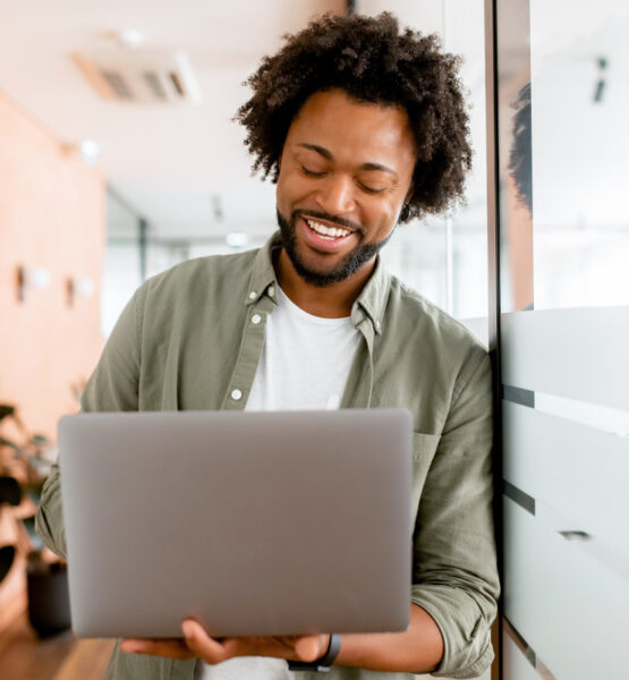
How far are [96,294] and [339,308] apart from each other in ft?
15.8

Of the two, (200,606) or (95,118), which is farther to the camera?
(95,118)

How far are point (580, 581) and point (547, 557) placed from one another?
10 cm

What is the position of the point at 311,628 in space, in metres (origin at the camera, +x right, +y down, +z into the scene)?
(0.00, 0.30, 0.68)

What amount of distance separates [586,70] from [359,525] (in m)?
0.55

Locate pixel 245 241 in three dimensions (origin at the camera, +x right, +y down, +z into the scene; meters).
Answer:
(-0.93, -1.33, 8.88)

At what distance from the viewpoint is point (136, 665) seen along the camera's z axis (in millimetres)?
1043

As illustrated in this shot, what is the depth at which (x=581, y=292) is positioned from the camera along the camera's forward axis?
2.45 ft

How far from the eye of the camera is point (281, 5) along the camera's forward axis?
101 inches

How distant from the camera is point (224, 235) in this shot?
870 centimetres

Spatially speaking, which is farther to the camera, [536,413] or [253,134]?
[253,134]

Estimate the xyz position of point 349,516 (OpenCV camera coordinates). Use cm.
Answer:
(4, 18, 66)

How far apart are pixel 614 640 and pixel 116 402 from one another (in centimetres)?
77

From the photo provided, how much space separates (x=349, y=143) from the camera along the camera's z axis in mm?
1003

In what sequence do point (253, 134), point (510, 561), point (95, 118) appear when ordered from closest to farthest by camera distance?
1. point (510, 561)
2. point (253, 134)
3. point (95, 118)

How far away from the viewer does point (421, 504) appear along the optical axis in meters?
1.04

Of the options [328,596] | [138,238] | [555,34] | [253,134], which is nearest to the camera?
[328,596]

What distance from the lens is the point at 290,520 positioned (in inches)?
25.7

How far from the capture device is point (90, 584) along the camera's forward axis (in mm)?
672

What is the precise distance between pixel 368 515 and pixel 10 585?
363cm

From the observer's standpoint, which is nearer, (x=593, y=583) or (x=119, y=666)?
(x=593, y=583)

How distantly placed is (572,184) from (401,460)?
39 cm

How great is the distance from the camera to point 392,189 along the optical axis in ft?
3.47
